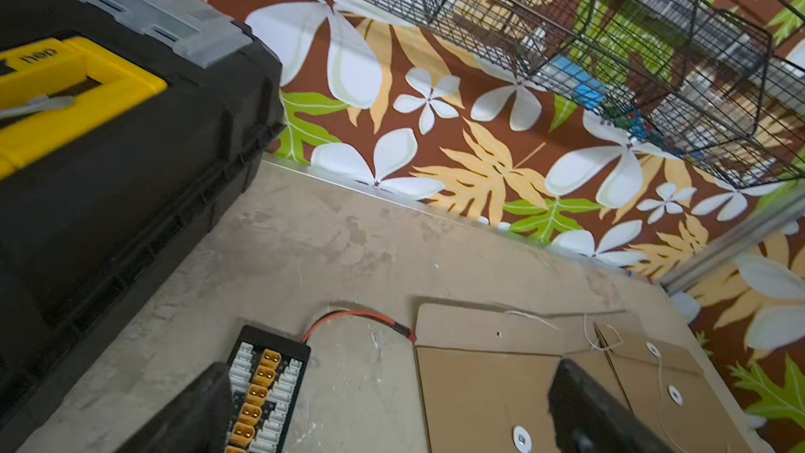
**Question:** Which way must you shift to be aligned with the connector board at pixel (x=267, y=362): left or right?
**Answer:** left

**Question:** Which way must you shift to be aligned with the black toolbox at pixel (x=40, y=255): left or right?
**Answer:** left

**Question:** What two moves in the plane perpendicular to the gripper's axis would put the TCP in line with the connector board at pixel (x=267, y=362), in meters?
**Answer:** left 0.114 m, down 0.181 m

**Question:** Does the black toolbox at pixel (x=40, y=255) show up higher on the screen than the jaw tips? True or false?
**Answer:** true

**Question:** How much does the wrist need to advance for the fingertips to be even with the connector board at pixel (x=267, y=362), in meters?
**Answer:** 0.144 m

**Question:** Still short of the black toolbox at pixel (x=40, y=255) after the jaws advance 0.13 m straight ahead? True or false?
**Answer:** false

